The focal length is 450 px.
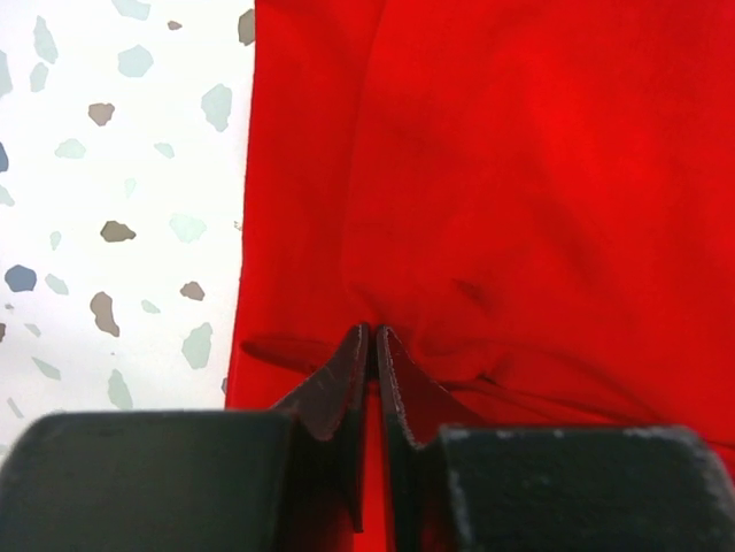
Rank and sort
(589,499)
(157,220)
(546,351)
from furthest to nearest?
(157,220) → (546,351) → (589,499)

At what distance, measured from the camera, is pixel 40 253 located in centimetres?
18.6

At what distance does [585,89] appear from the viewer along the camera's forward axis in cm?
13.0

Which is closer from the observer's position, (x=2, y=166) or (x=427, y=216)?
(x=427, y=216)

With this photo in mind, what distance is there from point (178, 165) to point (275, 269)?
0.055 m

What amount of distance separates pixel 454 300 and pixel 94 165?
0.478 feet

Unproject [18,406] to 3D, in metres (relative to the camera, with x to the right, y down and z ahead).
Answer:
(-0.166, 0.057, 0.207)

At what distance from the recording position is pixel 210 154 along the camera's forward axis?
0.536 ft

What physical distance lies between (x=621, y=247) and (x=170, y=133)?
159mm

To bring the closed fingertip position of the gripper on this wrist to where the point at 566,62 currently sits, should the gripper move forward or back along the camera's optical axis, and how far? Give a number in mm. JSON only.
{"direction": "back", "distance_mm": 20}

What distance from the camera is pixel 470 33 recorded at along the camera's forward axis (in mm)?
132

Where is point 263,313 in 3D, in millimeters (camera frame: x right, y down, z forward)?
(-40, 11, 162)

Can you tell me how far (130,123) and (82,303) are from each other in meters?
0.078

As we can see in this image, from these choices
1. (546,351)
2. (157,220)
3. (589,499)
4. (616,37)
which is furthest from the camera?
(157,220)

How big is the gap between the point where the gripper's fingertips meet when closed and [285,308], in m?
0.034

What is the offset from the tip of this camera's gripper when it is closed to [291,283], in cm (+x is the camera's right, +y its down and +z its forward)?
(-2.9, -1.8, 0.9)

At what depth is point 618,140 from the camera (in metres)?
0.132

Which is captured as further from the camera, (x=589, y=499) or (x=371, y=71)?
(x=371, y=71)

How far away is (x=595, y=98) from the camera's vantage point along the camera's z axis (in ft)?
0.428

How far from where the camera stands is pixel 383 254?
5.86 inches

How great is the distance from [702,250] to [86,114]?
217mm

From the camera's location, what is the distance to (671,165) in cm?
13.1

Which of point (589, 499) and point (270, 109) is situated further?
point (270, 109)

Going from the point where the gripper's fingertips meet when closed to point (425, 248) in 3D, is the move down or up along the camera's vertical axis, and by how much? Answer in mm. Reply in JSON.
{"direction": "up", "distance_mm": 29}

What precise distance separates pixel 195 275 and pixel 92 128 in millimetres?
67

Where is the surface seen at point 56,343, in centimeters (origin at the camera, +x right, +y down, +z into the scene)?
(-13.9, 2.6, 19.5)

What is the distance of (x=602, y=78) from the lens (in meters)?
0.129
